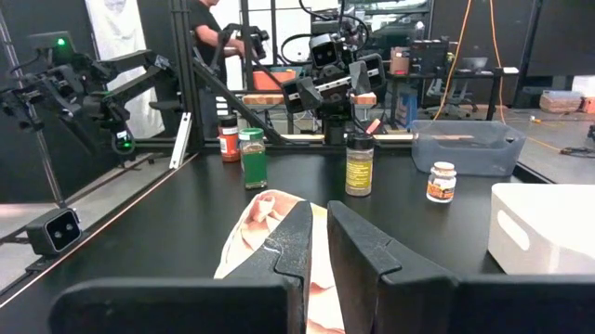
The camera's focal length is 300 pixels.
From where the camera is, is the spot at pixel (74, 157) the more distant one compared to the spot at pixel (119, 117)?
(A) Yes
(B) No
A
How far into the scene is the spot at pixel (300, 170), counting from the camera?
(A) 66.4cm
(B) 42.8cm
A
So how far away from us is the spot at pixel (472, 199) in this picture?
(A) 50.6cm
(B) 13.1cm
(C) 25.8cm
(D) 6.7cm
A
